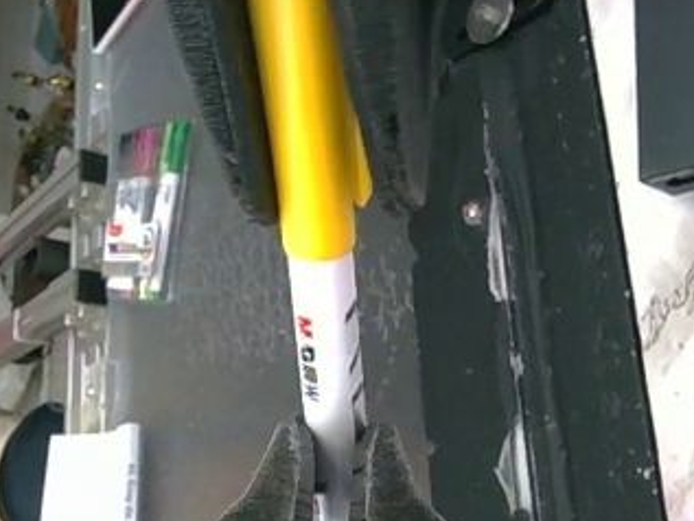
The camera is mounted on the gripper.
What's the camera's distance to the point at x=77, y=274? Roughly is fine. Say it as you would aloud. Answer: seventy-seven centimetres
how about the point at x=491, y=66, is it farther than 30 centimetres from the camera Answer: yep
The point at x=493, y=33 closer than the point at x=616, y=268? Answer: nope
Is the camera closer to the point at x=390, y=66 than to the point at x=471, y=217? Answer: yep
